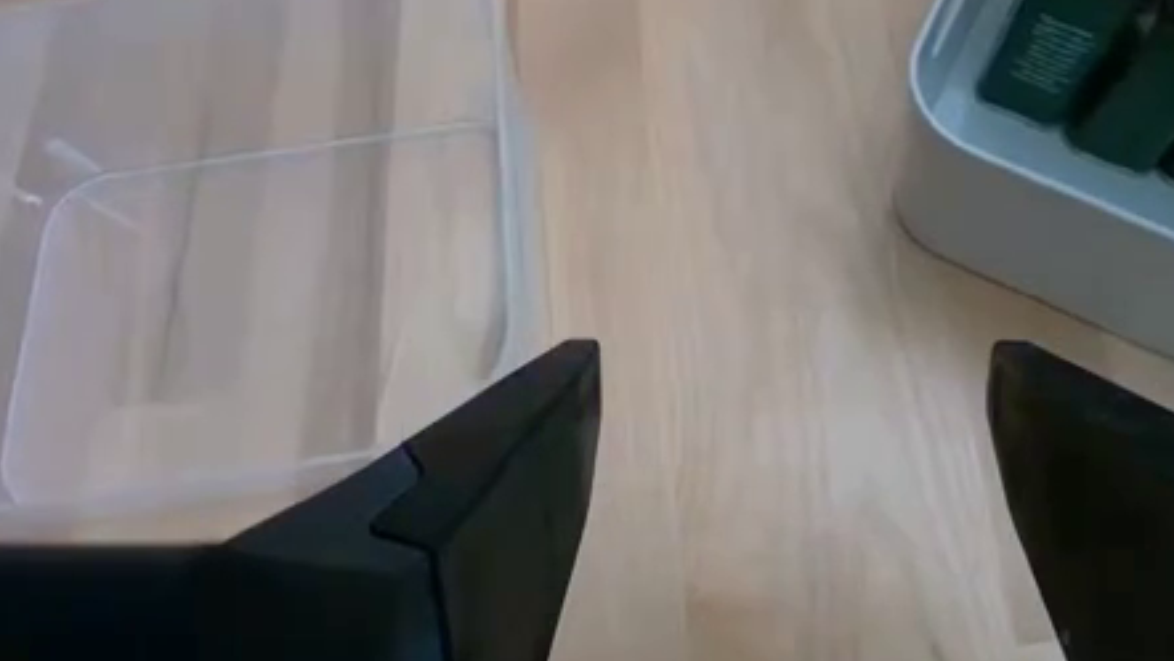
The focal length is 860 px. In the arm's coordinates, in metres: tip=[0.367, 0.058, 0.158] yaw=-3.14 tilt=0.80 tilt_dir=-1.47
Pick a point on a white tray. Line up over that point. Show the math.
White tray: at (1162, 261)
Where the gripper would land: (801, 517)
Gap right in the image ≈ 0.094 m
Gap up in the image ≈ 0.056 m
Image right, in the arm's axes = (cos(yaw), sin(yaw)) = (cos(-3.14), sin(-3.14)) = (-1.000, -0.002)
Image up, in the arm's axes = (-sin(yaw), cos(yaw)) = (0.002, -1.000)
Move = gap right × image right + gap up × image up = 0.094 × (-1.000, -0.002) + 0.056 × (0.002, -1.000) = (-0.094, -0.056) m
Goal = tip + move = (0.367, 0.058) + (-0.094, -0.056) = (0.273, 0.002) m
Distance to move = √((-0.094)² + (-0.056)²) = 0.109 m
Lined up to begin with (within 0.02 m)? 0.109 ≥ 0.02, so no
